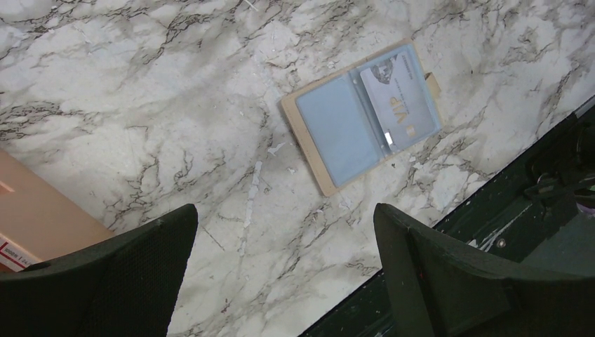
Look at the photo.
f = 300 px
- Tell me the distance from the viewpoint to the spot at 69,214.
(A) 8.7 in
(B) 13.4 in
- A
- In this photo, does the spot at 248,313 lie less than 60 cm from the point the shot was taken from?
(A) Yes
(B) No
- A
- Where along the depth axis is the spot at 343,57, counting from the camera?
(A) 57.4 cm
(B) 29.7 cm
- B
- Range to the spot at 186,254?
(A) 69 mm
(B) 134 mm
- B
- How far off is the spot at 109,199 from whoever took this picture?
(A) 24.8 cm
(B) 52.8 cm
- A
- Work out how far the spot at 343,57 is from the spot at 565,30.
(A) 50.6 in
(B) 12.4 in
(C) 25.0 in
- B
